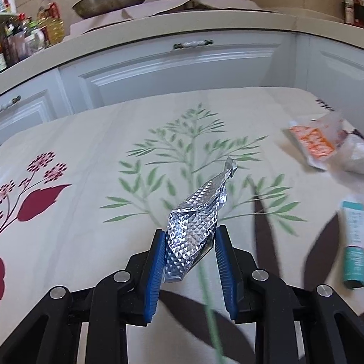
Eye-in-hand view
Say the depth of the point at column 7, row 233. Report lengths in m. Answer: 0.192
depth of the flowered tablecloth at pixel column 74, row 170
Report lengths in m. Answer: 0.263
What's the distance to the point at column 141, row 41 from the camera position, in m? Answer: 0.505
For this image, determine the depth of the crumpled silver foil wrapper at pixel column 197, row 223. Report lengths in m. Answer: 0.121
